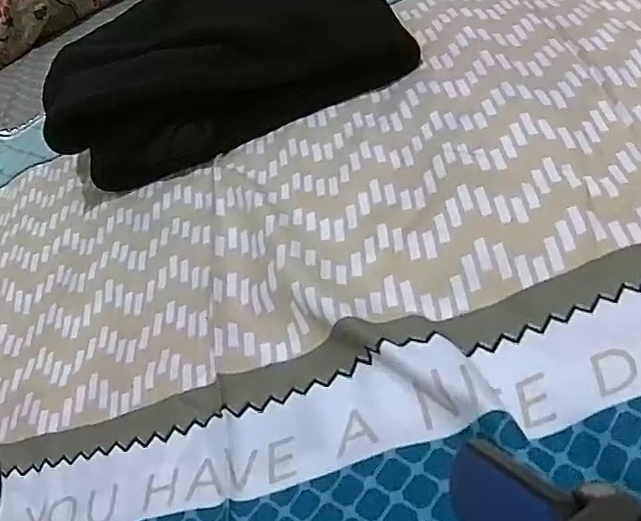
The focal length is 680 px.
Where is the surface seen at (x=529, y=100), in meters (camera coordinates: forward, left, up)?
(0.319, -0.103, 0.077)

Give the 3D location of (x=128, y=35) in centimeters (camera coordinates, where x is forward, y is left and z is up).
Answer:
(44.0, 12.7, 15.4)

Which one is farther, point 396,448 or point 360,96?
point 360,96

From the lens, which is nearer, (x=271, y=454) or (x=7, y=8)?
(x=271, y=454)

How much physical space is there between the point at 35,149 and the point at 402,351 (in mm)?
404

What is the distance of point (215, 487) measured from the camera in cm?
24.0

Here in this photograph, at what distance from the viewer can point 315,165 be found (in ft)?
1.201

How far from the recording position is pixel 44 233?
42.5cm

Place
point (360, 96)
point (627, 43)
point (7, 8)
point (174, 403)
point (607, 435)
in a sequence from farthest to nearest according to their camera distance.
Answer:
point (7, 8) > point (360, 96) > point (627, 43) > point (174, 403) > point (607, 435)

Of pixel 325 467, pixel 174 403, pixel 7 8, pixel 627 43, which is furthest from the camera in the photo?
pixel 7 8

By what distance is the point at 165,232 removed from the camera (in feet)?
1.236

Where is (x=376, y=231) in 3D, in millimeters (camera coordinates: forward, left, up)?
(308, -25, 13)

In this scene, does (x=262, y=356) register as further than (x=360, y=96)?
No

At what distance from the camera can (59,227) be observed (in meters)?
0.425

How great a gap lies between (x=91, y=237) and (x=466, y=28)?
10.18 inches

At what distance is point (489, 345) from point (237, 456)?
10.1 centimetres

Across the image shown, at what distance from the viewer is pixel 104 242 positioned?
0.396 metres

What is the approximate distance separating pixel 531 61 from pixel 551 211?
117mm

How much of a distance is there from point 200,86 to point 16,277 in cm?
16.3

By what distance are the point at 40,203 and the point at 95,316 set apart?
0.487 feet

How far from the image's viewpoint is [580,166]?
0.280 metres

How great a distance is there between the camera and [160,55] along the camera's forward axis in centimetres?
40.3

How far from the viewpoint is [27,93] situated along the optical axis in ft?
2.026
